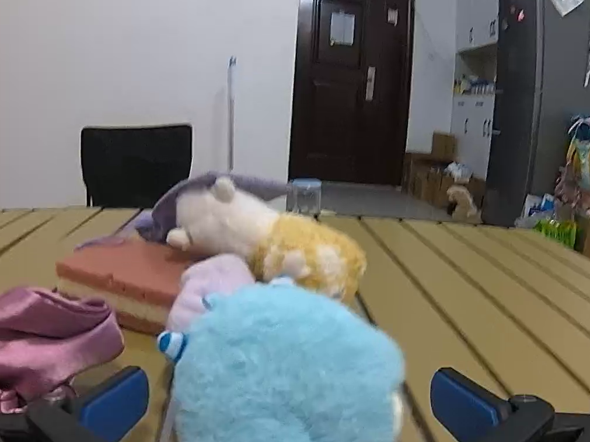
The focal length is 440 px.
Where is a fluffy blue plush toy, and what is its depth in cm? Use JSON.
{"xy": [288, 388], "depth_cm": 12.4}
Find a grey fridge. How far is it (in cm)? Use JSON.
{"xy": [541, 44], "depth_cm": 199.1}
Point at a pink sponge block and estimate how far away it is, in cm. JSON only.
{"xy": [136, 275], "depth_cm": 25.1}
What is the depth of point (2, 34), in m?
1.405
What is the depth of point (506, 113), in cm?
246.9
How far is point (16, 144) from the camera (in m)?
1.580
